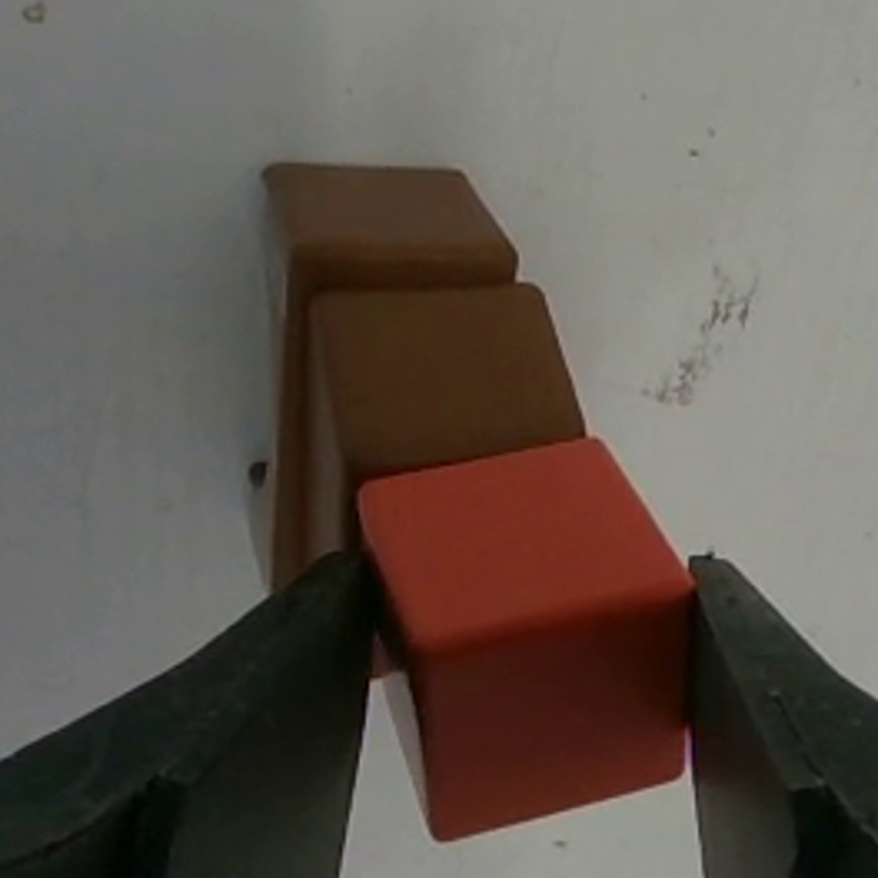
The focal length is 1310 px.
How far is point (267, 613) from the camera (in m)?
0.122
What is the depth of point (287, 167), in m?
0.180
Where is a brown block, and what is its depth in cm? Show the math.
Location: (424, 377)
Edges: (310, 427), (579, 413)
Apparent size = sqrt((579 - 310)**2 + (427 - 413)**2) = 269 px
Actual size ~ 3.2 cm
Depth = focal length * actual size / apparent size = 1310 * 3.2 / 269 = 15.6 cm
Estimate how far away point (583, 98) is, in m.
0.192
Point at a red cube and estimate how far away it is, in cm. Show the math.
Location: (533, 583)
Edges: (505, 458), (574, 807)
Apparent size = sqrt((574 - 505)**2 + (807 - 458)**2) = 356 px
Actual size ~ 3.9 cm
Depth = focal length * actual size / apparent size = 1310 * 3.9 / 356 = 14.4 cm
